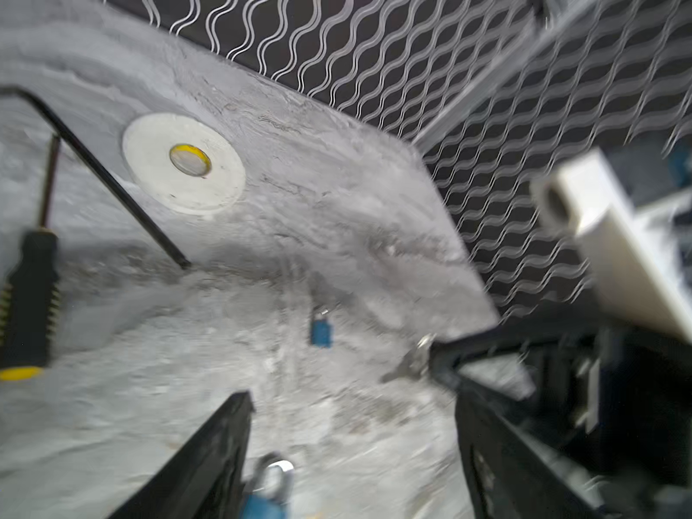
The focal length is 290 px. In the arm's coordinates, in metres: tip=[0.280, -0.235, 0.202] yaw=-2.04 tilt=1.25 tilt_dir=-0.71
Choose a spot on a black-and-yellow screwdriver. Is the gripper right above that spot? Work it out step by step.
Black-and-yellow screwdriver: pixel (30, 298)
Going straight down, the gripper lands at: (198, 469)
Error right in the picture: about -0.131 m
Error up in the picture: about 0.074 m
Picture right, in the arm's axes = (cos(yaw), sin(yaw)) = (cos(-2.04), sin(-2.04)) = (-0.452, -0.892)
Picture up, in the arm's axes = (-sin(yaw), cos(yaw)) = (0.892, -0.452)
Move = error right * picture right + error up * picture up = -0.131 * (-0.452, -0.892) + 0.074 * (0.892, -0.452) = (0.125, 0.083) m
Target = tip + move = (0.280, -0.235) + (0.125, 0.083) = (0.405, -0.152) m
Length of the move = sqrt(0.125^2 + 0.083^2) = 0.150 m
Lined up (within 0.02 m)? 0.150 >= 0.02, so no
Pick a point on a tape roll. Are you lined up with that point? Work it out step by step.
Tape roll: pixel (183, 161)
Going straight down, the gripper lands at: (198, 469)
Error right in the picture: about -0.102 m
Error up in the picture: about 0.250 m
Picture right, in the arm's axes = (cos(yaw), sin(yaw)) = (cos(-2.04), sin(-2.04)) = (-0.452, -0.892)
Picture up, in the arm's axes = (-sin(yaw), cos(yaw)) = (0.892, -0.452)
Move = error right * picture right + error up * picture up = -0.102 * (-0.452, -0.892) + 0.250 * (0.892, -0.452) = (0.269, -0.022) m
Target = tip + move = (0.280, -0.235) + (0.269, -0.022) = (0.549, -0.257) m
Length of the move = sqrt(0.269^2 + (-0.022)^2) = 0.270 m
Lined up (within 0.02 m)? 0.270 >= 0.02, so no
